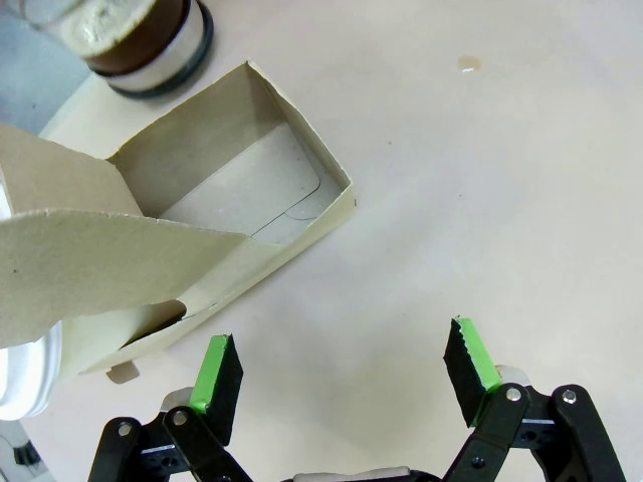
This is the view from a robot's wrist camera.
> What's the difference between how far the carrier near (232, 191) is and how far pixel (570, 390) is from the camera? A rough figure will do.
About 17 cm.
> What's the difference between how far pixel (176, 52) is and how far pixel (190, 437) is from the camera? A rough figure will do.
About 13 cm.
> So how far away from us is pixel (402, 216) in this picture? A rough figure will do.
About 24 cm.
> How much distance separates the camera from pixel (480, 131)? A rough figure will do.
About 23 cm.
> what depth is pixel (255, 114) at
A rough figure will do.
About 22 cm.
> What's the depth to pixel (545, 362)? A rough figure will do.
About 22 cm.
